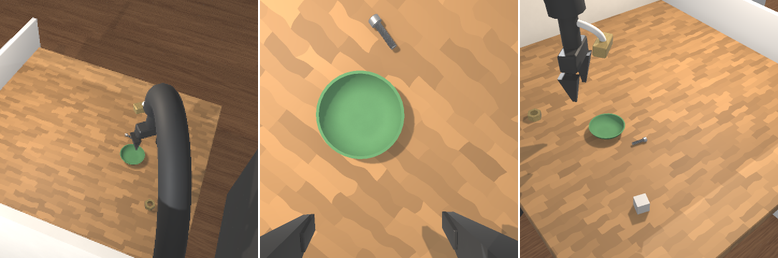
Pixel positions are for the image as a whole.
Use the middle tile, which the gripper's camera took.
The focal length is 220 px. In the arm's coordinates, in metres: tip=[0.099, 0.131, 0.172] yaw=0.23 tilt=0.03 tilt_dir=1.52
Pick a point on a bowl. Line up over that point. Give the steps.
Bowl: pixel (360, 114)
Spot straight below the gripper: (375, 161)
Error right in the picture: about -0.017 m
Error up in the picture: about 0.054 m
Picture right, in the arm's axes = (cos(yaw), sin(yaw)) = (cos(0.23), sin(0.23)) = (0.974, 0.228)
Picture up, in the arm's axes = (-sin(yaw), cos(yaw)) = (-0.228, 0.974)
Move = error right * picture right + error up * picture up = -0.017 * (0.974, 0.228) + 0.054 * (-0.228, 0.974) = (-0.029, 0.049) m
New position = tip + move = (0.099, 0.131) + (-0.029, 0.049) = (0.070, 0.180) m
Distance to move = sqrt((-0.029)^2 + 0.049^2) = 0.057 m
Lined up already (within 0.02 m)? 0.057 >= 0.02, so no
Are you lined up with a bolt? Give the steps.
Bolt: pixel (382, 30)
Spot straight below the gripper: (375, 161)
Error right in the picture: about 0.010 m
Error up in the picture: about 0.144 m
Picture right, in the arm's axes = (cos(yaw), sin(yaw)) = (cos(0.23), sin(0.23)) = (0.974, 0.228)
Picture up, in the arm's axes = (-sin(yaw), cos(yaw)) = (-0.228, 0.974)
Move = error right * picture right + error up * picture up = 0.010 * (0.974, 0.228) + 0.144 * (-0.228, 0.974) = (-0.023, 0.143) m
New position = tip + move = (0.099, 0.131) + (-0.023, 0.143) = (0.076, 0.274) m
Distance to move = sqrt((-0.023)^2 + 0.143^2) = 0.145 m
Lined up (within 0.02 m)? 0.145 >= 0.02, so no
